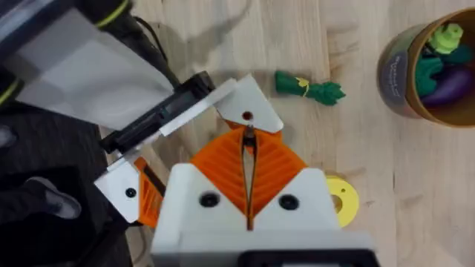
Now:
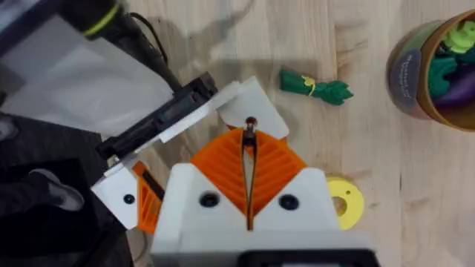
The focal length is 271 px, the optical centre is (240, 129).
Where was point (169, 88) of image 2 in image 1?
[169, 84]
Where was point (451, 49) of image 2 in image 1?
[437, 50]
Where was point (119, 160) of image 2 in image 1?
[122, 155]
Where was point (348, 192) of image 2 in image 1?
[343, 190]
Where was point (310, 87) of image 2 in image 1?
[304, 87]
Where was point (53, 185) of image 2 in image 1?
[50, 192]
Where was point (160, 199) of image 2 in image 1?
[161, 196]
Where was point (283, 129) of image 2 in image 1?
[279, 125]
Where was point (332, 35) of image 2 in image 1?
[324, 38]
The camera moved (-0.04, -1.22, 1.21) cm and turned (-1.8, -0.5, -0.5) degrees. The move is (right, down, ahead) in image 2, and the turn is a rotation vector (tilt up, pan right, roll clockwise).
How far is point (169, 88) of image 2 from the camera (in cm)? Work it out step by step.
Same point in image 1: (169, 84)
Lens distortion: small
Without the rotation = (169, 84) rotated by (1.8, 0.5, 0.5) degrees = (172, 75)
Disparity in y = 75 - 88 = -13 px
Pixels from centre = 75 - 129 = -54 px
Depth = (focal length * move down - pixels from centre * move ahead) / disparity = (271 * (-1.22) - (-54) * 1.21) / (-13) = (-330.62 - (-65.34)) / (-13) = -265.28 / (-13) = 20.4 cm
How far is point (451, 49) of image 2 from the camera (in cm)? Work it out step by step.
Same point in image 1: (437, 50)
Lens distortion: small
Without the rotation = (437, 50) rotated by (1.8, 0.5, 0.5) degrees = (443, 42)
Disparity in x = 443 - 451 = -8 px, too small to triangulate
Depth: about 33.0 cm
